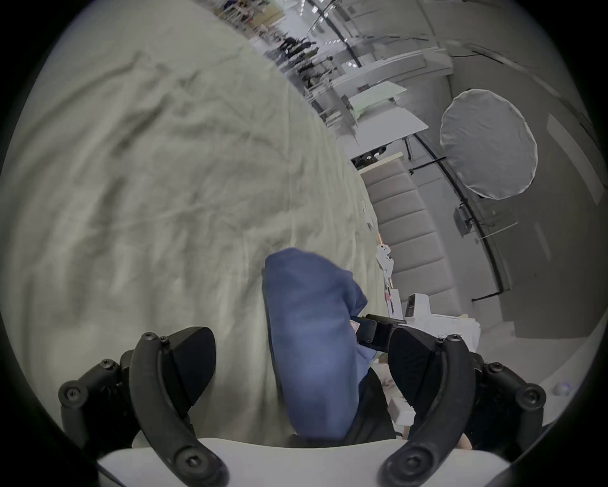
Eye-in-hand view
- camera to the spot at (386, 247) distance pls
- Maybe 83.9 centimetres.
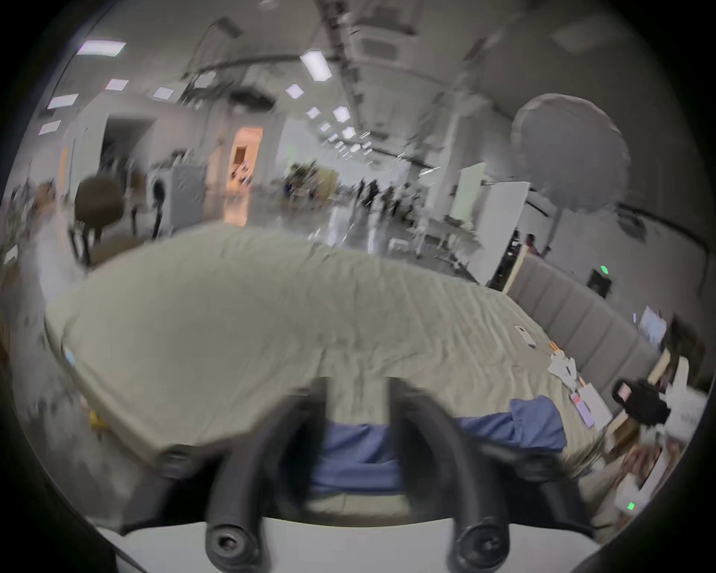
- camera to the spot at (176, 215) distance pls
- Maybe 173.2 centimetres.
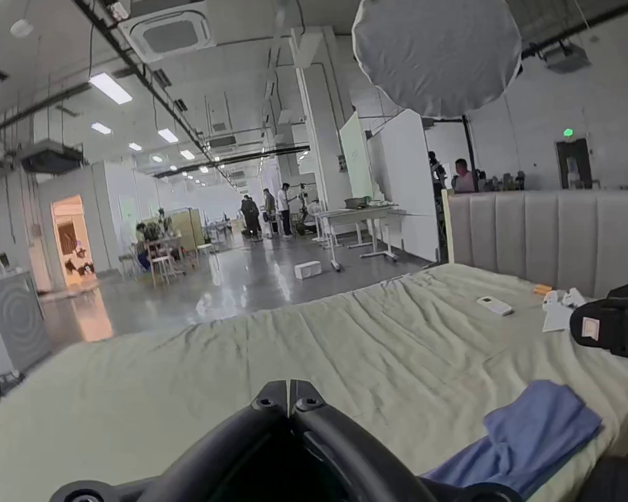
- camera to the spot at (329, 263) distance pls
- Maybe 427.9 centimetres.
